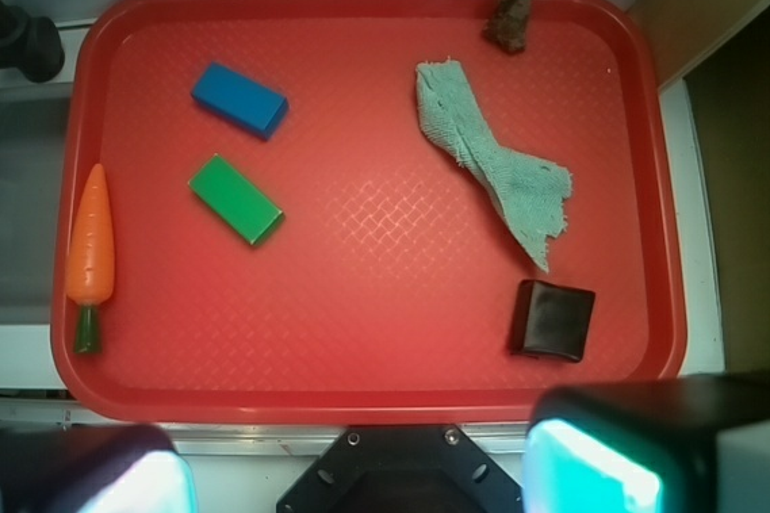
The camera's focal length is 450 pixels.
Query: Determine the physical width of the blue block at column 240, row 99. Use centimeters.
Result: 3.2cm
Query: Determine the physical width of the green block at column 237, row 199. Use centimeters.
Result: 3.0cm
Query: What is the real-world size of the green block at column 237, row 199 at its longest in centimeters?
Result: 6.2cm
